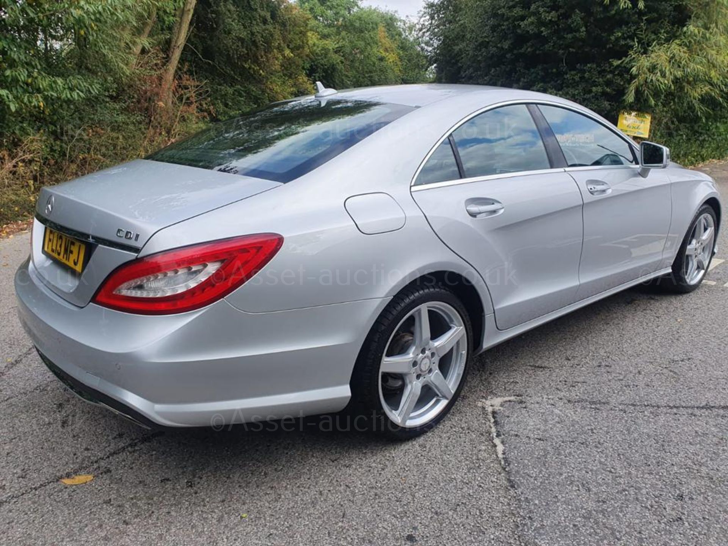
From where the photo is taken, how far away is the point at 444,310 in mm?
2646

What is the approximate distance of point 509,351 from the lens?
364 centimetres

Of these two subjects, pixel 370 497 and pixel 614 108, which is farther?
pixel 614 108

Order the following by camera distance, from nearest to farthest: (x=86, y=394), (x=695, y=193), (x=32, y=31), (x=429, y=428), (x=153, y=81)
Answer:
(x=86, y=394) → (x=429, y=428) → (x=695, y=193) → (x=32, y=31) → (x=153, y=81)

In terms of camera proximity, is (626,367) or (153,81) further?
(153,81)

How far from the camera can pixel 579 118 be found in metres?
3.58

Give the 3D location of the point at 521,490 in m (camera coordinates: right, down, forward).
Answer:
(0.62, 0.86, 2.32)

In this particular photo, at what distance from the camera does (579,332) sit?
3918mm

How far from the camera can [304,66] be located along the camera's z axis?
2883cm

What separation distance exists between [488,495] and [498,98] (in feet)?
6.50

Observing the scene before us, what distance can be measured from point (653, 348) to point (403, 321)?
2.05m

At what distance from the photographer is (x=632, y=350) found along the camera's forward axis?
11.9ft

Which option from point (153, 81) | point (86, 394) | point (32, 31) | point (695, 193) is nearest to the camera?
point (86, 394)

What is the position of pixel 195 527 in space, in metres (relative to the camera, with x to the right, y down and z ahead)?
(-0.60, 0.91, 2.11)

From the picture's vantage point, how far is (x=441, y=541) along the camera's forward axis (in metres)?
2.05

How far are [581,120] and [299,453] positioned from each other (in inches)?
101

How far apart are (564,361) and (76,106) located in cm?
909

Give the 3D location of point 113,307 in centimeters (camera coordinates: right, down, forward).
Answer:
(-87, 12, 204)

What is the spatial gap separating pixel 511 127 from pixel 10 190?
286 inches

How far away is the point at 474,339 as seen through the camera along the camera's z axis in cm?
291

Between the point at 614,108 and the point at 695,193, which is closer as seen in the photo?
the point at 695,193

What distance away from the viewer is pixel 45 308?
2.31m

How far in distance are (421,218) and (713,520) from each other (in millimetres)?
1562
